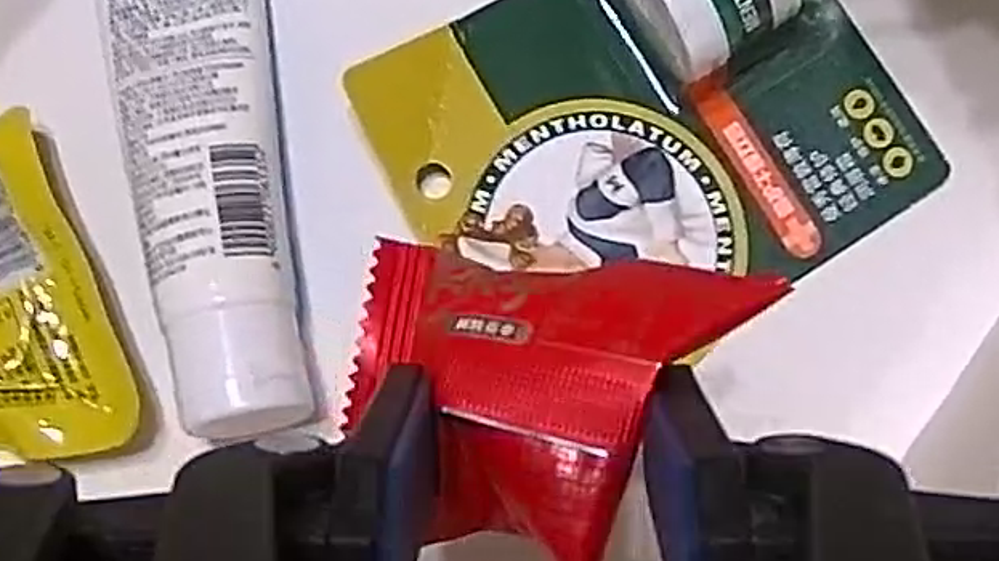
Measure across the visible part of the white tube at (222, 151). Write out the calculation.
Actual size ≈ 3.3 cm
Edges: (126, 163), (279, 145)
Size in pixels = √((279 - 126)² + (163 - 145)²) = 154 px
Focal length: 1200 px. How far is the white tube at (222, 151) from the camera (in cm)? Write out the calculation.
Depth = focal length × actual size / size in pixels = 1200 × 3.3 / 154 = 25.7 cm
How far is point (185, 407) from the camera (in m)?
0.23
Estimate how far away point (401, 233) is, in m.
0.26
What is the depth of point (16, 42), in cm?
27.0
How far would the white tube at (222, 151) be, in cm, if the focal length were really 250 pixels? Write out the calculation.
Depth = focal length × actual size / size in pixels = 250 × 3.3 / 154 = 5.4 cm
